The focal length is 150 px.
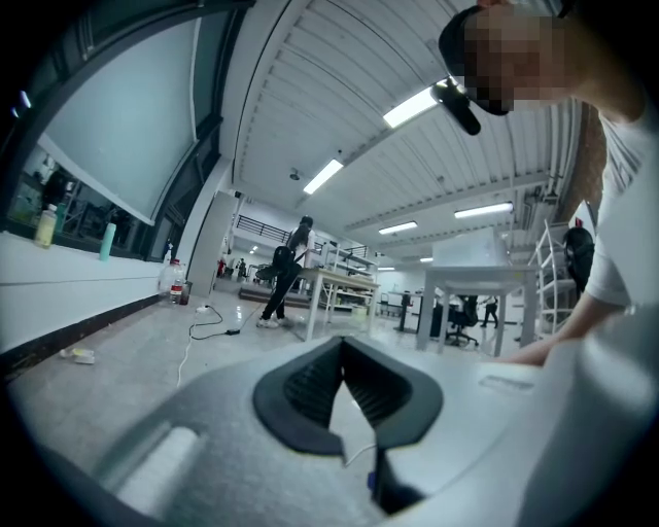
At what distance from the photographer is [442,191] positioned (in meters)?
2.62

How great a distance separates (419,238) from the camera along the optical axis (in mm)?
4481

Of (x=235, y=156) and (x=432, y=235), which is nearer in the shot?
(x=235, y=156)

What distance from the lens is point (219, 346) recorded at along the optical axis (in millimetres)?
851

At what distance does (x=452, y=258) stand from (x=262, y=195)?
4304mm

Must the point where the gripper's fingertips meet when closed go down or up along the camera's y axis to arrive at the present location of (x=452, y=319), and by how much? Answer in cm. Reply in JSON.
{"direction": "down", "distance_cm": 83.7}

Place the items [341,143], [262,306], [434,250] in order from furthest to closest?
1. [262,306]
2. [341,143]
3. [434,250]

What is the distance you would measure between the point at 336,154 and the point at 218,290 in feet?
11.88

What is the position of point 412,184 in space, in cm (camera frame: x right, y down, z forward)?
(147.4, -149.8, 267.7)

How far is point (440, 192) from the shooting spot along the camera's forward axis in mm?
2666

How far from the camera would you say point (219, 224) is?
2198mm

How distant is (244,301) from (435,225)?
496.4 centimetres

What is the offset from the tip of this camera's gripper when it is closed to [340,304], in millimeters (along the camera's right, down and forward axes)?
(96, 1119, 4057)

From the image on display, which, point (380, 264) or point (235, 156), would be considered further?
point (380, 264)

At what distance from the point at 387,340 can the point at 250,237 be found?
4.57 metres

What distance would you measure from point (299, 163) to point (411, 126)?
204.4 centimetres

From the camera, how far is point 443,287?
3.514ft

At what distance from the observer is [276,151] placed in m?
2.40

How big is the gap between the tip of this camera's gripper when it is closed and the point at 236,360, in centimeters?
106.4

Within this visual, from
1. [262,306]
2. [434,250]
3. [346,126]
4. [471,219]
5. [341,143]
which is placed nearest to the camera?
[434,250]

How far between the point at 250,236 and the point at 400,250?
473.0 centimetres

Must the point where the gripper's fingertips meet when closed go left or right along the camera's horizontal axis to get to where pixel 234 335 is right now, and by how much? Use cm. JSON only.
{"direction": "left", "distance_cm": 88.5}

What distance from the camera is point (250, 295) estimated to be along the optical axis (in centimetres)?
304.2

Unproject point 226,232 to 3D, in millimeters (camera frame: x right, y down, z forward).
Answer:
(-1843, -491, 2254)

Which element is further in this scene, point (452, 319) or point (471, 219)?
point (471, 219)

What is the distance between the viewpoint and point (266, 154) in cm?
248.1

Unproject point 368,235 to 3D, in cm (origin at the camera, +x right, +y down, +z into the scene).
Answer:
(99.5, -83.1, 481.0)
